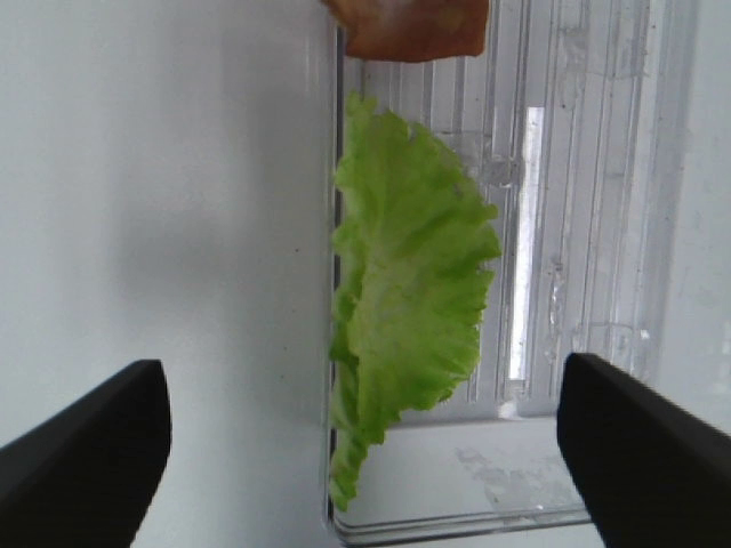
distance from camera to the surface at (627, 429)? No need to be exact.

10 cm or so.

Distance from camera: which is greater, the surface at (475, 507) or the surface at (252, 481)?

the surface at (252, 481)

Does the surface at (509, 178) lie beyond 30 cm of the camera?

no

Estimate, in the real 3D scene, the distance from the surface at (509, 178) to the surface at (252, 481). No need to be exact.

Just about 14 cm.

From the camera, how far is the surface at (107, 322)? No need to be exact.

Close to 18 cm.

